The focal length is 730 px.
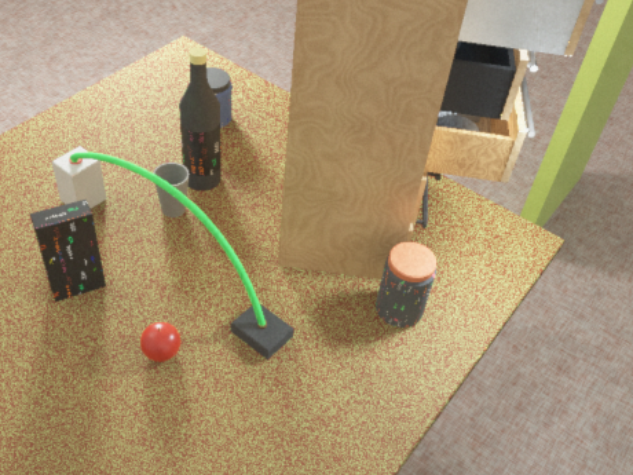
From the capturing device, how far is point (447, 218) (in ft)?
4.933

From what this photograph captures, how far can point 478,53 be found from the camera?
1.230 metres

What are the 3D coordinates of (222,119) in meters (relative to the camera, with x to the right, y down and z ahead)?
(-0.206, -0.259, 1.614)

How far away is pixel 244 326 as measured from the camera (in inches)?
48.77

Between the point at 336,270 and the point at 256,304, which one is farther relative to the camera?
the point at 336,270

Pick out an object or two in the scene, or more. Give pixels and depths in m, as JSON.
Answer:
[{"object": "box", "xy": [69, 249], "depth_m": 1.205}, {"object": "bottle", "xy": [200, 125], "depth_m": 1.374}, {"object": "jar", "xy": [406, 284], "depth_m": 1.211}, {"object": "cup", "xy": [175, 178], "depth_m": 1.429}]

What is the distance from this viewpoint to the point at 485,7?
984 millimetres

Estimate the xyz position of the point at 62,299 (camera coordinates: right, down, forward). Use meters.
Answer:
(-0.438, 0.107, 1.277)

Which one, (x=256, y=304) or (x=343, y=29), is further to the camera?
(x=256, y=304)

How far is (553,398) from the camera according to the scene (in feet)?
6.942

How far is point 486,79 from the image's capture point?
106.4cm

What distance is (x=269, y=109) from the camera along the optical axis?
169.9cm

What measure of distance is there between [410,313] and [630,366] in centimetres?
127.0

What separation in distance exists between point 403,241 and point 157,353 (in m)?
0.460

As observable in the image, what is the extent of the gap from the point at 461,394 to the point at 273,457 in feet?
3.629

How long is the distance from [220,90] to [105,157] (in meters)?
0.422

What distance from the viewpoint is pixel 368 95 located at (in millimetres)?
1081

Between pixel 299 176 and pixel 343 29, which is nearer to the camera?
pixel 343 29
